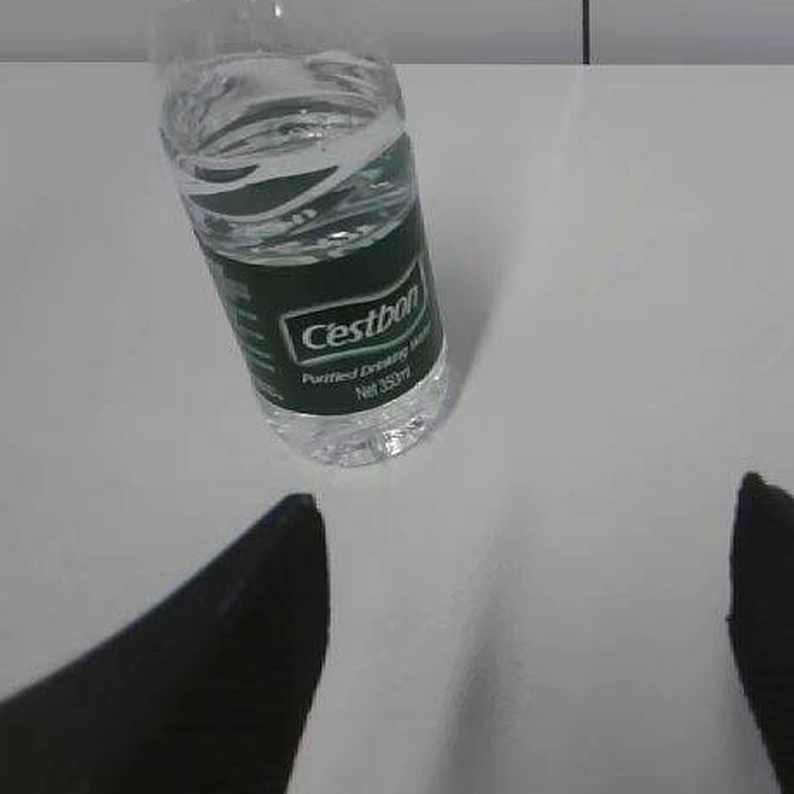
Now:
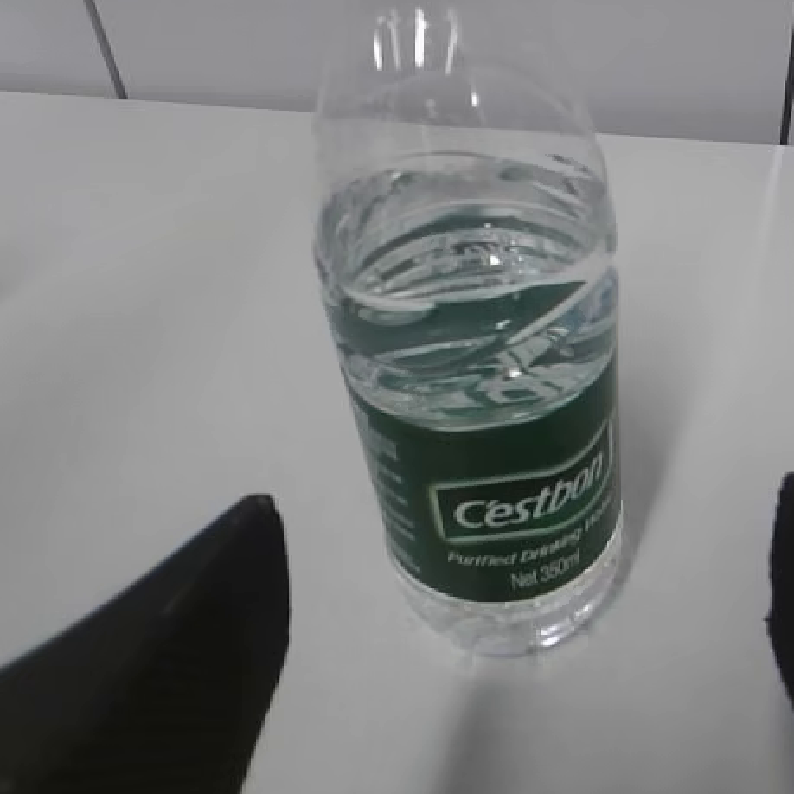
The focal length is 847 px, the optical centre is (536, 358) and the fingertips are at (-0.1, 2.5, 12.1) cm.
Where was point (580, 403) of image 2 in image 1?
[391, 241]
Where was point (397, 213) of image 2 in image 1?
[228, 105]
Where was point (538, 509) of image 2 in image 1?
[369, 329]
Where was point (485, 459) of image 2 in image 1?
[320, 288]
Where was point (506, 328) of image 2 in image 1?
[322, 181]
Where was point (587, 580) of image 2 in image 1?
[418, 393]
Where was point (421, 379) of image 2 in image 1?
[260, 227]
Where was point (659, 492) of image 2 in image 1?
[483, 337]
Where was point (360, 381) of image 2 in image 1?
[211, 236]
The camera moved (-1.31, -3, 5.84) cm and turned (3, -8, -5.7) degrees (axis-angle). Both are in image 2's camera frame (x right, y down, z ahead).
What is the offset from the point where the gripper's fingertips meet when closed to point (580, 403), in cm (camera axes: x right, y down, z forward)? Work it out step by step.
Match in image 1: (391, 241)
Lens distortion: small
Corrected for the turn = (391, 241) rotated by (-3, 8, 5.7) degrees = (521, 279)
Shift in y = 279 − 403 = -124 px
Pixels from centre = 279 − 358 = -79 px
Depth = (focal length × move down − pixels from centre × move ahead) ÷ shift = (847 × (-3) − (-79) × 5.84) ÷ (-124) = (-2541 − (-461.36)) ÷ (-124) = -2079.64 ÷ (-124) = 16.8 cm
Right of the camera = (x − centre x) × depth ÷ focal length = (580 − 536) × 16.8 ÷ 847 = 0.9 cm
Down from the camera = (y − centre y) × depth ÷ focal length = (403 − 358) × 16.8 ÷ 847 = 0.9 cm
From the fingertips = (right, down, depth) − fingertips = (0.9, 0.9, 16.8) − (-0.1, 2.5, 12.1) = (1.0, -1.6, 4.7) cm
Would closing now pinch that exact spot? no
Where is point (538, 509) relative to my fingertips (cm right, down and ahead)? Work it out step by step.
Match in image 1: (369, 329)
Lens distortion: small
Corrected for the turn = (369, 329) rotated by (-3, 8, 5.7) degrees = (491, 363)
Shift in y = 363 − 509 = -146 px
Pixels from centre = 363 − 358 = 5 px
Depth = (focal length × move down − pixels from centre × move ahead) ÷ shift = (847 × (-3) − 5 × 5.84) ÷ (-146) = (-2541 − 29.2) ÷ (-146) = -2570.2 ÷ (-146) = 17.6 cm
Right of the camera = (x − centre x) × depth ÷ focal length = (538 − 536) × 17.6 ÷ 847 = 0.0 cm
Down from the camera = (y − centre y) × depth ÷ focal length = (509 − 358) × 17.6 ÷ 847 = 3.1 cm
From the fingertips = (right, down, depth) − fingertips = (0.0, 3.1, 17.6) − (-0.1, 2.5, 12.1) = (0.1, 0.6, 5.5) cm
Would closing now pinch that exact spot? no
